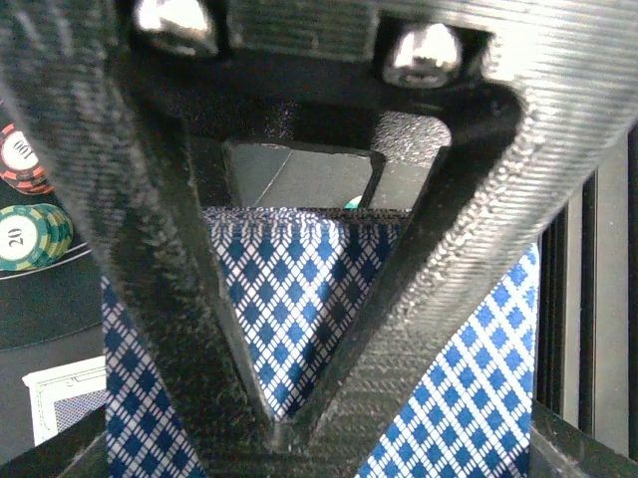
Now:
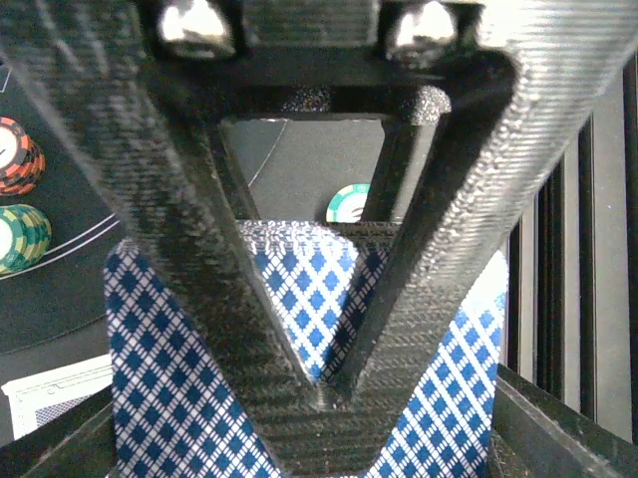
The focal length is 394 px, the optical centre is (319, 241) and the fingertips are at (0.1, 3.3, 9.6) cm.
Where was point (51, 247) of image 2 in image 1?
[72, 246]
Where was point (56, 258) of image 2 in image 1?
[76, 256]
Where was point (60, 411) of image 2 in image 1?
[78, 403]
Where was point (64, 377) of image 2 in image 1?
[82, 371]
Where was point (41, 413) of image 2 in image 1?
[59, 405]
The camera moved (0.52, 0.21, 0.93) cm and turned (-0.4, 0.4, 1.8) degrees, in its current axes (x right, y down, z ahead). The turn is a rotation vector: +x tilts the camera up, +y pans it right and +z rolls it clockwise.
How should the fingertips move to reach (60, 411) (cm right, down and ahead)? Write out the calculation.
In image 1: (78, 403)
Lens distortion: small
Without the rotation = (78, 403) rotated by (0.4, -0.4, -1.8) degrees = (80, 408)
Shift in x = 80 - 60 = 20 px
Pixels from centre = 80 - 319 = -239 px
Depth = (focal length * move right - pixels from centre * move ahead) / shift = (394 * 0.52 - (-239) * 0.93) / 20 = (204.88 - (-222.27)) / 20 = 427.15 / 20 = 21.4 cm
Right of the camera: about -14.4 cm
Down from the camera: about 9.4 cm
From the fingertips = (right, down, depth) - fingertips = (-14.4, 9.4, 21.4) - (0.1, 3.3, 9.6) = (-14.5, 6.1, 11.8) cm
Between the fingers? no
